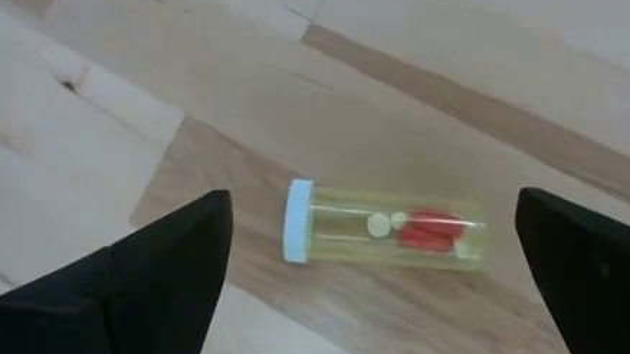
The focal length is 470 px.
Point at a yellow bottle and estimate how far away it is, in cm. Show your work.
Position in the image: (348, 225)
Endpoints: (285, 220), (485, 229)
Apparent size = √((485 - 285)² + (229 - 220)²) = 200 px
True size ≈ 6.9 cm
Distance from the camera = focal length · true size / apparent size = 470 · 6.9 / 200 = 16.2 cm
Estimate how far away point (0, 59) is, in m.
0.189
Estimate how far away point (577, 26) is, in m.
0.167
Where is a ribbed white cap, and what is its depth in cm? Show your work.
Position in the image: (297, 232)
Endpoints: (294, 262), (300, 180)
Apparent size = √((300 - 294)² + (262 - 180)²) = 82 px
True size ≈ 2.7 cm
Distance from the camera = focal length · true size / apparent size = 470 · 2.7 / 82 = 15.5 cm
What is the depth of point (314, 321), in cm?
16.3
